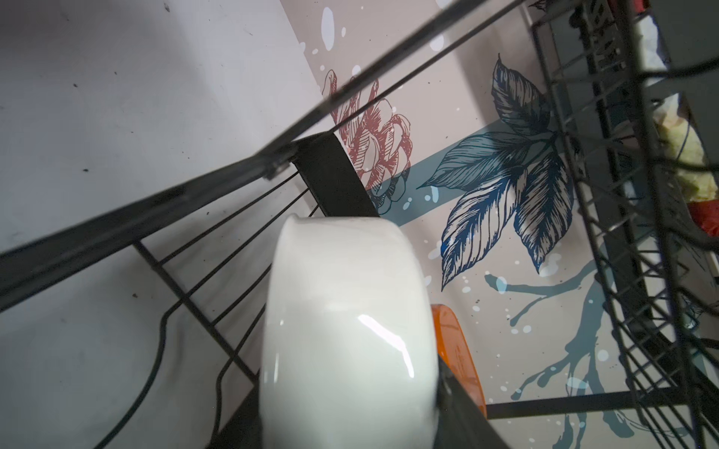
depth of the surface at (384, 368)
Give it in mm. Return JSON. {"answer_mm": 67}
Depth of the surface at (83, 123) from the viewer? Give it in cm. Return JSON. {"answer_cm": 12.8}
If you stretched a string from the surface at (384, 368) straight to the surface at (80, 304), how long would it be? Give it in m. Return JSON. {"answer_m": 0.126}
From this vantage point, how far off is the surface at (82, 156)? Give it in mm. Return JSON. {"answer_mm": 123}
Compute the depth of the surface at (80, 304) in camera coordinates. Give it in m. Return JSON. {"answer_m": 0.104}
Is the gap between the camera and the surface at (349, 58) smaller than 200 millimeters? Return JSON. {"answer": false}
